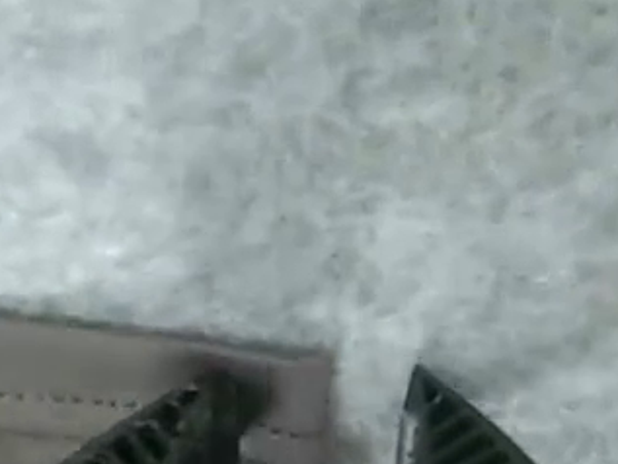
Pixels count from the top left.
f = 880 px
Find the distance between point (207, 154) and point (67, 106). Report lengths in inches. About 0.8 in, straight-line.
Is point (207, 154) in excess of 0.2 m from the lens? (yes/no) no
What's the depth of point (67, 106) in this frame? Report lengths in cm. 12.3 cm, roughly.
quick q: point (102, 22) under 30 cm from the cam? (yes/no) yes
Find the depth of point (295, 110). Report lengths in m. Its depth is about 0.123 m.
